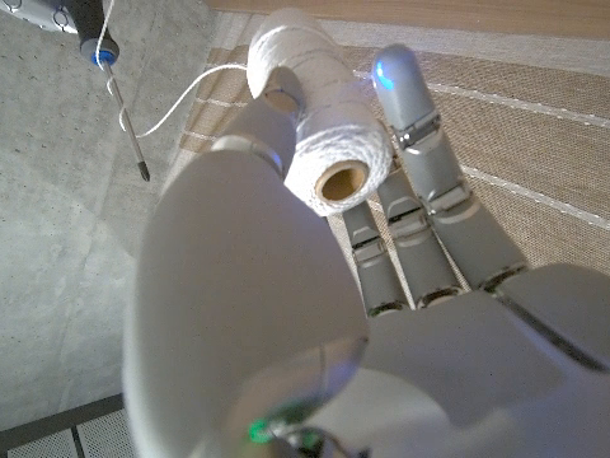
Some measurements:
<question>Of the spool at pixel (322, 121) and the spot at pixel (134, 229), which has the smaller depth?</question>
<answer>The spool at pixel (322, 121).</answer>
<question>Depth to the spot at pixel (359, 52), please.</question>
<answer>594 mm.</answer>
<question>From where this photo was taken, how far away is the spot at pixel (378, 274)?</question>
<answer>137 mm.</answer>
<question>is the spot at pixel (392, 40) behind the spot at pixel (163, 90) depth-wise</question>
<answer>No.</answer>
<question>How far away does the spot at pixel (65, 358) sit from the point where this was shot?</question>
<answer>1011 mm.</answer>
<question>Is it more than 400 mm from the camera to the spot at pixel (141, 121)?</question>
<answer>Yes.</answer>
